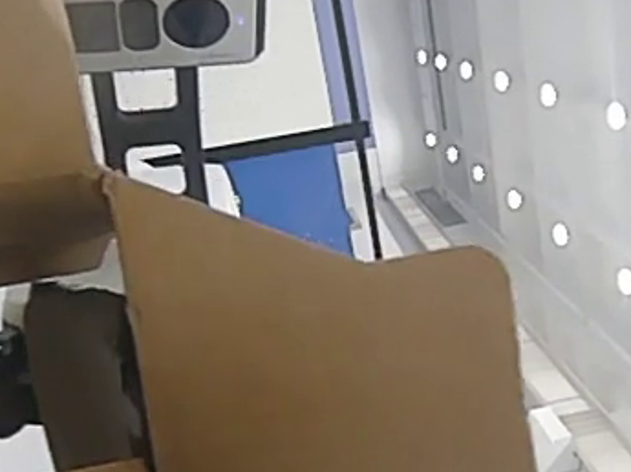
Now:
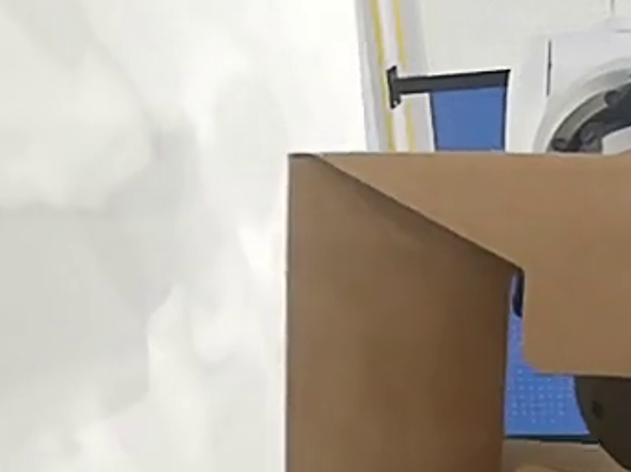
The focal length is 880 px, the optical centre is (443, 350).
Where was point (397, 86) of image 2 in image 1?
hidden
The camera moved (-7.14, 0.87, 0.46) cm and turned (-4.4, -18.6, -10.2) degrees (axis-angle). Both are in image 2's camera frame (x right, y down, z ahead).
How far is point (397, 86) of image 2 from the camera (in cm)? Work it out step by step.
Match in image 1: hidden, so can't triangulate
Depth ≈ 307.4 cm
